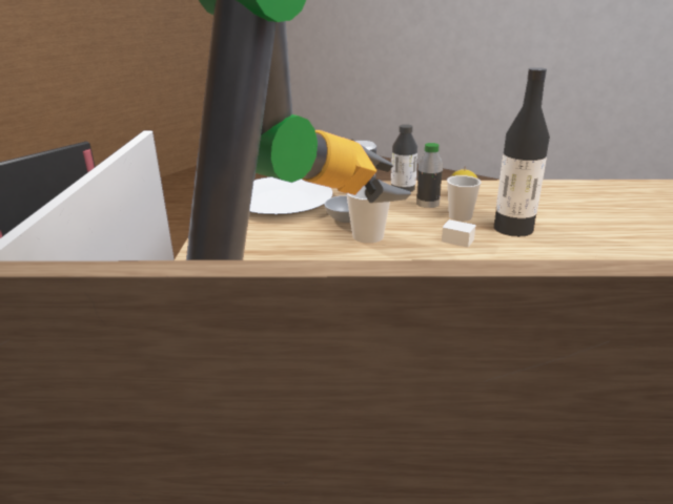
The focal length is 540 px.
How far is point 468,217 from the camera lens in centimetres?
108.8

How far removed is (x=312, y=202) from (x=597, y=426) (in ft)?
2.87

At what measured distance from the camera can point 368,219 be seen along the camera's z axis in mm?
976

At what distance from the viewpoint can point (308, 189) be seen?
1.24 m

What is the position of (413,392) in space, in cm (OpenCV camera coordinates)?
(5.0, 9.1, 34.9)

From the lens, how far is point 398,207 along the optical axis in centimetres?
116.0

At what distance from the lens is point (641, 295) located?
12.32 inches

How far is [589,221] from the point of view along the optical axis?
3.554ft

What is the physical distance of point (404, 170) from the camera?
1214mm

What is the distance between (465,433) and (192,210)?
14.24 inches

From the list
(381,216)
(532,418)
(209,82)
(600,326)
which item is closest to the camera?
(600,326)

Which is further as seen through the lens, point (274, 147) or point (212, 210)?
point (274, 147)

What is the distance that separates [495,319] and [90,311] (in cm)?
24.5

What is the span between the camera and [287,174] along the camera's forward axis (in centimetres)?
65.1

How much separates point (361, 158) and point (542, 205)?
1.889 feet

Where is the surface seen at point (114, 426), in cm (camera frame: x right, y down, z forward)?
(-15.3, 12.0, 36.8)

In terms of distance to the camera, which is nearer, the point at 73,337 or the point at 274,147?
the point at 73,337
